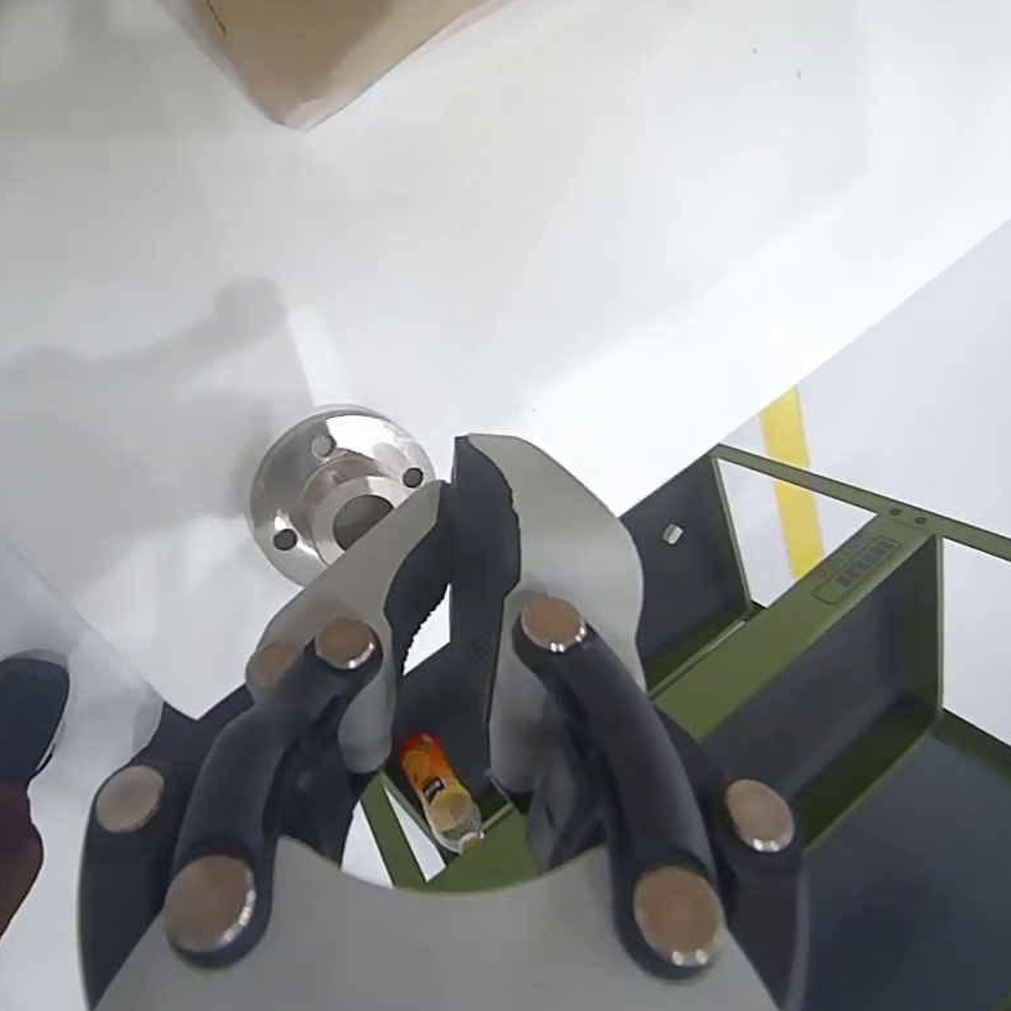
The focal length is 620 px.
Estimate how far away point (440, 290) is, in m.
0.187
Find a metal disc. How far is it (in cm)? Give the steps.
Pixel: (310, 479)
Endpoints: (256, 540), (398, 424)
Span in the image = √((398 − 256)² + (540 − 424)²) = 183 px
Real span ≈ 5.3 cm
Depth = focal length × real span ÷ span in the image = 620 × 5.3 ÷ 183 = 18.0 cm
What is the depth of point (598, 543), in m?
0.099
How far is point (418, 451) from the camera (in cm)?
19.3
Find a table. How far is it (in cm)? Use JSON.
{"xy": [685, 152], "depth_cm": 20.3}
